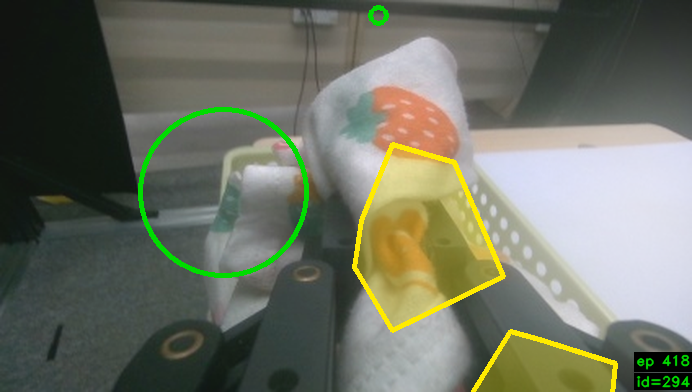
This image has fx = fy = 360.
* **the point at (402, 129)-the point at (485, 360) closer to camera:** the point at (485, 360)
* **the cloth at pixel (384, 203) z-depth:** 8.4 cm
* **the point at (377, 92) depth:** 10.9 cm
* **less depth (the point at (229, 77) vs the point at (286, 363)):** the point at (286, 363)
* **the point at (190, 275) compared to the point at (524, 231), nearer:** the point at (524, 231)
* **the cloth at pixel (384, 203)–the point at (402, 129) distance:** 2.3 cm
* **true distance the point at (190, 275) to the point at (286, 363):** 119.3 cm
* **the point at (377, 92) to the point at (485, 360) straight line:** 7.8 cm
